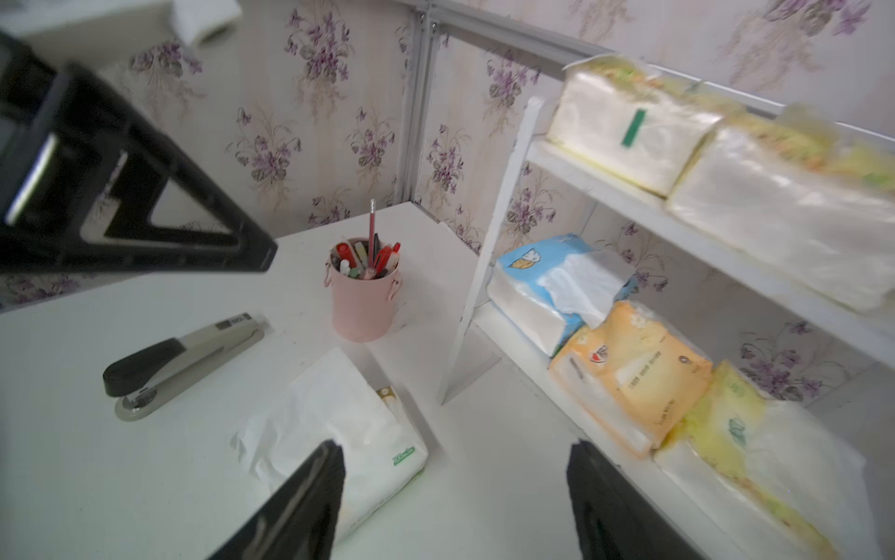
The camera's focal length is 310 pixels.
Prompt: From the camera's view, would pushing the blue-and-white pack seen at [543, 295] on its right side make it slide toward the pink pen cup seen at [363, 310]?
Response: yes

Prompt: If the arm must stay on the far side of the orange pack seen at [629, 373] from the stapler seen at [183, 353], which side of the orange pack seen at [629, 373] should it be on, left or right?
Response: right

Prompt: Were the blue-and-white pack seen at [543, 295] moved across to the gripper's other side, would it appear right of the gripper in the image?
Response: no

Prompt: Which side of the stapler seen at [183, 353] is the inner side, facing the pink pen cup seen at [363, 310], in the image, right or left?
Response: right

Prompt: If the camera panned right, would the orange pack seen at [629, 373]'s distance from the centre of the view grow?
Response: no

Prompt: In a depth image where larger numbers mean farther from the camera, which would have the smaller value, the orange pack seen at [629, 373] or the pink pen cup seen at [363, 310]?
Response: the orange pack

